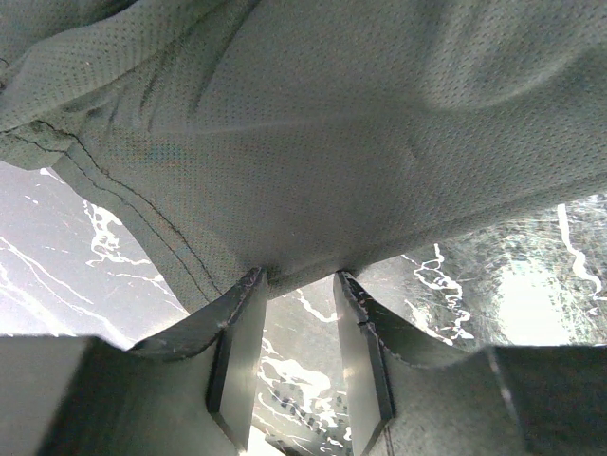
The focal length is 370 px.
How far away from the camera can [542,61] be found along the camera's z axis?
0.09m

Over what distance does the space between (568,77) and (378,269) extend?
0.08 meters

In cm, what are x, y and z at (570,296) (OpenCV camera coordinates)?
(9.5, 2.3, 13.1)

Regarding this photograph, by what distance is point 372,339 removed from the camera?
8.1cm

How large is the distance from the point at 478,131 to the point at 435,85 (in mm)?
19

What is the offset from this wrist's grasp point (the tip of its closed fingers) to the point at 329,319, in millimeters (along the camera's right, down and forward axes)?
(13, 21, 20)

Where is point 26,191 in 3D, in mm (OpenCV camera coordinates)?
(-124, -18, 163)

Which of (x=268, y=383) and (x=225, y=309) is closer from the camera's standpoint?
(x=225, y=309)

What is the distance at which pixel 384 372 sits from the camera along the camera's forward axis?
2.51 inches

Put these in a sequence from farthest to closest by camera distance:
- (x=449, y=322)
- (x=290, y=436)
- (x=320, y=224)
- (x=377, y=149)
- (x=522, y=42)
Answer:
(x=290, y=436) > (x=449, y=322) > (x=320, y=224) > (x=377, y=149) > (x=522, y=42)

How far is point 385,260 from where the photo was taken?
140mm

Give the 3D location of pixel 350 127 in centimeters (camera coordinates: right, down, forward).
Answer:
(1.4, -3.1, 10.9)

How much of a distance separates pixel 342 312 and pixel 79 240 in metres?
0.13

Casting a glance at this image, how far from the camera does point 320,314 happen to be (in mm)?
169

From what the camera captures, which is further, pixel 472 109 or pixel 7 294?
pixel 7 294

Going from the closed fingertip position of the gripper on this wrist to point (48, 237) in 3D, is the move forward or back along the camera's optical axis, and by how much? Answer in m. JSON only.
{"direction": "forward", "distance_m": 0.031}

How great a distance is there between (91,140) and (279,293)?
0.09 meters

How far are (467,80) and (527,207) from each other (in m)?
0.04

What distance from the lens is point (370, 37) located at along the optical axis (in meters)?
0.09

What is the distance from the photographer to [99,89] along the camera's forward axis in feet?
0.36

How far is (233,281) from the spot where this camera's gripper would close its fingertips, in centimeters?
2.8

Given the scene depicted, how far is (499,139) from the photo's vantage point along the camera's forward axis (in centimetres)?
10.1

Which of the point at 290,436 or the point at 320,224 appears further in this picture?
the point at 290,436

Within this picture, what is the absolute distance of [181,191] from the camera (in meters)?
0.14

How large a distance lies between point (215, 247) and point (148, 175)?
0.122ft

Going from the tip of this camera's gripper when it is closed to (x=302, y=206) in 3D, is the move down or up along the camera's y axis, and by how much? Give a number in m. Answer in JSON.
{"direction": "up", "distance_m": 0.028}

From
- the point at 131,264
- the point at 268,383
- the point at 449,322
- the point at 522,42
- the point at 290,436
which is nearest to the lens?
the point at 522,42
